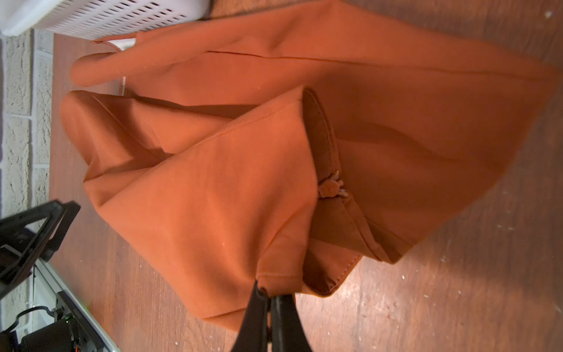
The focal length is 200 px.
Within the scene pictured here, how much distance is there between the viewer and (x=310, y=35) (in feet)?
0.45

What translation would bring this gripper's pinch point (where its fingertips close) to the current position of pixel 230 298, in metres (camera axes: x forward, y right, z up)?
(0.023, -0.026, -0.018)

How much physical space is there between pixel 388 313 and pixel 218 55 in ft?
0.75

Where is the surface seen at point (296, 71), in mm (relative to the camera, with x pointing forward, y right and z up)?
(145, 17, 70)

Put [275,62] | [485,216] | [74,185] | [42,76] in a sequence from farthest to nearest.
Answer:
1. [42,76]
2. [74,185]
3. [275,62]
4. [485,216]

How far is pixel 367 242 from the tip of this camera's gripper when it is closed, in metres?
0.06

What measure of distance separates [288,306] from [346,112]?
110 millimetres

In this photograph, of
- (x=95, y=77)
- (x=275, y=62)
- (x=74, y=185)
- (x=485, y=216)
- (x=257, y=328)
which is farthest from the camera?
(x=74, y=185)

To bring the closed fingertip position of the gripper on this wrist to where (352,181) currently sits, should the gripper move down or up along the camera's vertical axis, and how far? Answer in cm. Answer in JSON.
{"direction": "up", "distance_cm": 4.6}

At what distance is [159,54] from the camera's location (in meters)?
0.20

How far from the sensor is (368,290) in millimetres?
132

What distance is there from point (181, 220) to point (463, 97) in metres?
0.17

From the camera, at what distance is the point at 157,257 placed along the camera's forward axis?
0.14 m

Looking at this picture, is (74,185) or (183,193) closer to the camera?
(183,193)

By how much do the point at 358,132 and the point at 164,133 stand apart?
18.5 centimetres

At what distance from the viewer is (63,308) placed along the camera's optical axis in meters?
0.39

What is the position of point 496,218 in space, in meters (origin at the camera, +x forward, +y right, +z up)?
(0.102, 0.115, -0.021)

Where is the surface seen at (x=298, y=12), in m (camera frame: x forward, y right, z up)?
(0.136, 0.017, 0.104)

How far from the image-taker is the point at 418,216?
113 mm

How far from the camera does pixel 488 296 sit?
0.340 feet

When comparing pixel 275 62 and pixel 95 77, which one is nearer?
pixel 275 62

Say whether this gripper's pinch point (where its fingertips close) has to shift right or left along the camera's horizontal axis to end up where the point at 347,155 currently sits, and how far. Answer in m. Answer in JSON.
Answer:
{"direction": "right", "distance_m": 0.046}

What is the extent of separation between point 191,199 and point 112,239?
29.0cm

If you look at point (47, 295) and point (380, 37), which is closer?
point (380, 37)

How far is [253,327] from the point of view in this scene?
0.06 meters

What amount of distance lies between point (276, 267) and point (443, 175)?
10.2 cm

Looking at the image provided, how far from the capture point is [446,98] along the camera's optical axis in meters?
0.11
